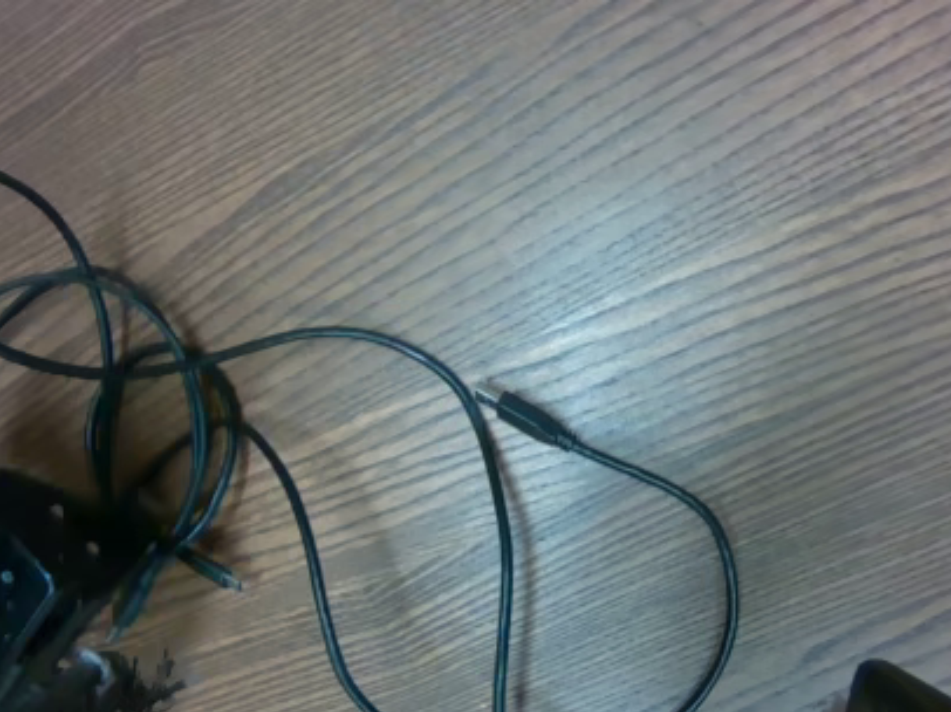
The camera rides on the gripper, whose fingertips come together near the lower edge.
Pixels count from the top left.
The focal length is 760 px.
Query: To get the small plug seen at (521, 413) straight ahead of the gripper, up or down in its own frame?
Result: down
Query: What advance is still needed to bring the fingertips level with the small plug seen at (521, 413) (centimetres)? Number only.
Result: 23
